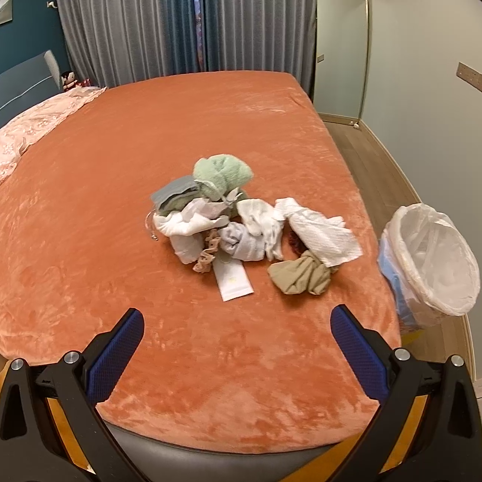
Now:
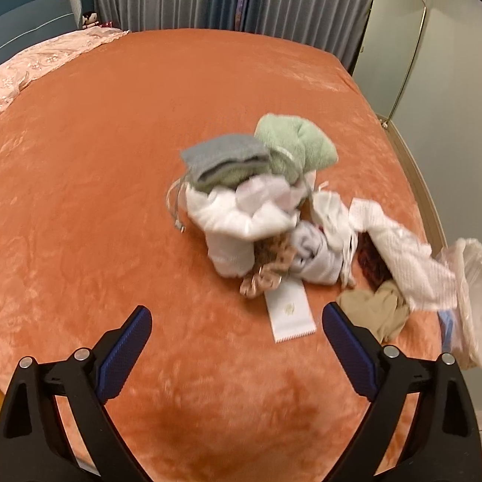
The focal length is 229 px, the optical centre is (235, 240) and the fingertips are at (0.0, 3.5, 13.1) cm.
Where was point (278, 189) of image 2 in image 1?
[201, 204]
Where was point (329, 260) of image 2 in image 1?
[251, 242]
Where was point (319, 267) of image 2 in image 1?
[245, 248]
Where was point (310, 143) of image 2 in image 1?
[228, 171]
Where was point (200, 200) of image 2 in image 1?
[161, 220]
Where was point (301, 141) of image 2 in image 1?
[220, 172]
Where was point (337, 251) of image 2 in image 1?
[257, 235]
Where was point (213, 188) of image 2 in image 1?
[170, 212]
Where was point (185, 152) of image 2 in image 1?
[152, 195]
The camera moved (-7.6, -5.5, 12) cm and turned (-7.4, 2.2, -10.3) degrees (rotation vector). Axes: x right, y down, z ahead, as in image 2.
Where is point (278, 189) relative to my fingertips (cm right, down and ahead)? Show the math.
Match in image 1: (201, 204)
Lens distortion: small
Corrected for the turn = (201, 204) rotated by (7.4, -2.2, 10.3) degrees = (201, 166)
Disparity in x = 201 - 278 = -77 px
Pixels from centre = 201 - 235 = -34 px
Depth = (focal length * move right - pixels from centre * move ahead) / disparity = (229 * (-7.6) - (-34) * 12) / (-77) = (-1740.4 - (-408)) / (-77) = -1332.4 / (-77) = 17.3 cm
Right of the camera ~ 3.3 cm
Down from the camera ~ -4.0 cm
From the fingertips = (right, down, depth) - fingertips = (3.3, -4.0, 17.3) - (0.0, 3.5, 13.1) = (3.3, -7.5, 4.2) cm
Between the fingers? no
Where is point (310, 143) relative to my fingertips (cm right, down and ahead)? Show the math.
Match in image 1: (228, 171)
Lens distortion: too large to triangulate
Depth by eye ~ 21.1 cm
Right of the camera ~ 7.7 cm
Down from the camera ~ -9.9 cm
From the fingertips = (right, down, depth) - fingertips = (7.7, -9.9, 21.1) - (0.0, 3.5, 13.1) = (7.7, -13.4, 8.0) cm
Between the fingers? no
